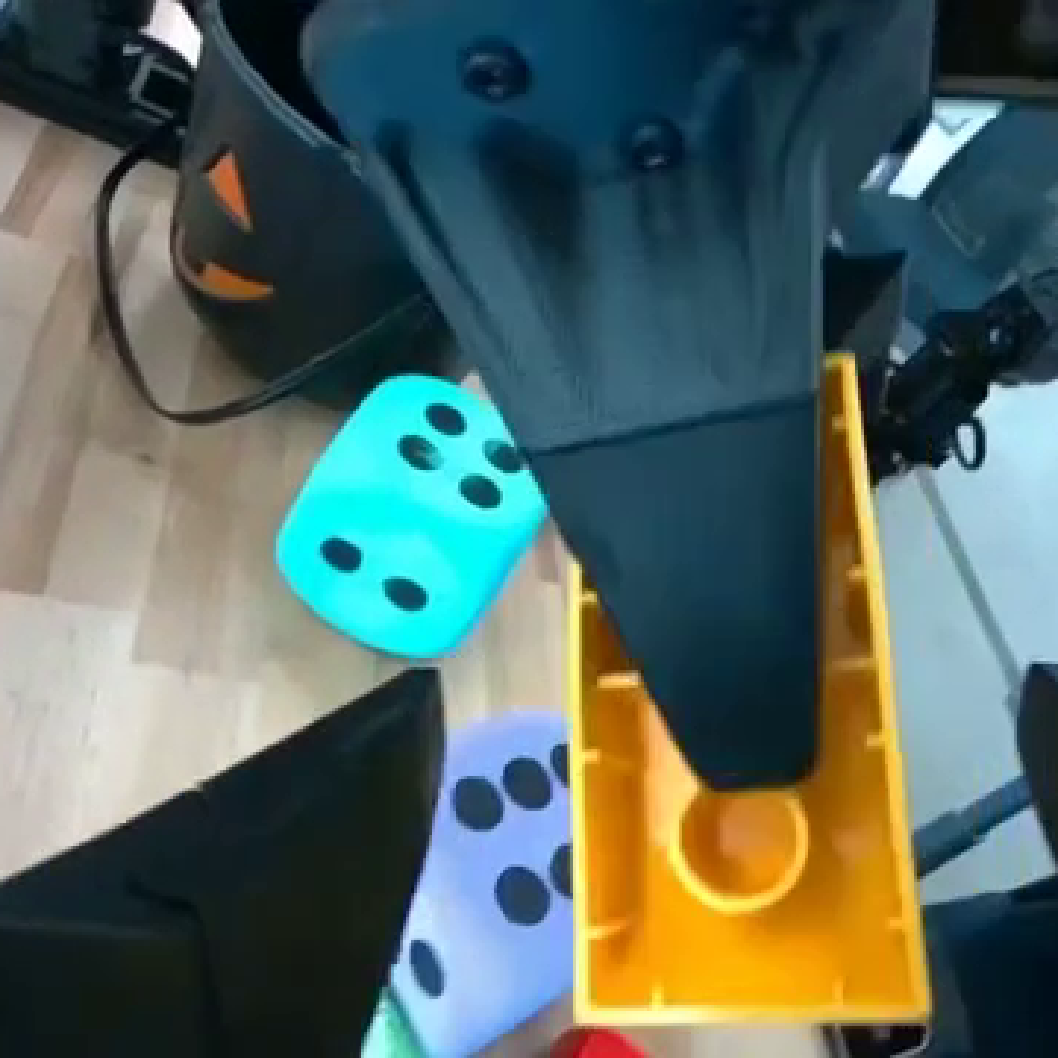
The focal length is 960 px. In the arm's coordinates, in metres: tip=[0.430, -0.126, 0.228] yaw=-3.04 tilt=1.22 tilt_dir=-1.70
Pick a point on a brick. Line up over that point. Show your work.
Brick: at (739, 794)
Spot straight below the gripper: (739, 703)
Offset right in the image ≈ -0.004 m
Offset up in the image ≈ -0.015 m
Image right, in the arm's axes = (cos(yaw), sin(yaw)) = (cos(-3.04), sin(-3.04)) = (-0.995, -0.101)
Image up, in the arm's axes = (-sin(yaw), cos(yaw)) = (0.101, -0.995)
Move = offset right × image right + offset up × image up = -0.004 × (-0.995, -0.101) + (-0.015) × (0.101, -0.995) = (0.002, 0.015) m
New position = tip + move = (0.430, -0.126) + (0.002, 0.015) = (0.432, -0.111) m
Distance to move = √(0.002² + 0.015²) = 0.015 m
Already lined up (within 0.02 m)? 0.015 < 0.02, so yes
